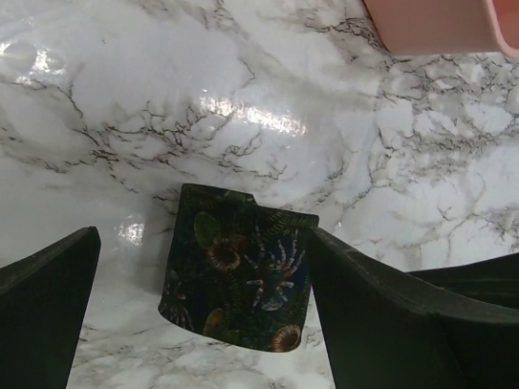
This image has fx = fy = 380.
The gap from the gripper tips to the pink tray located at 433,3 is around 7.7 inches.
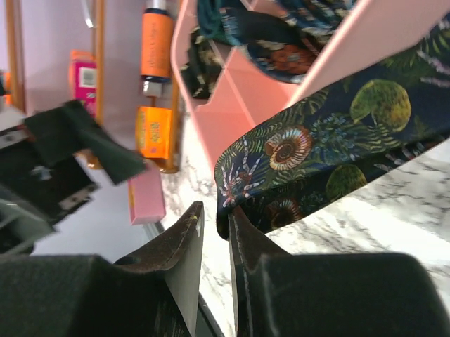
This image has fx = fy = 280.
The gap from the gripper tips to the pink tray located at 382,27 is around 5.2 inches.
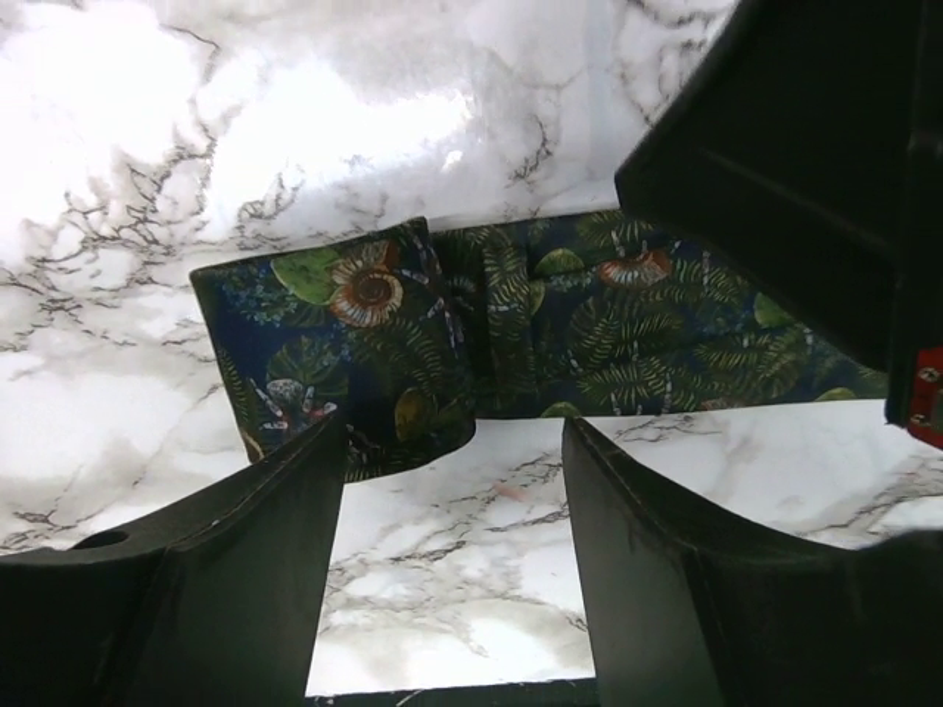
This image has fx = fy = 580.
The gap from the gripper tips to the fabric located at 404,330 is around 1.1 inches.
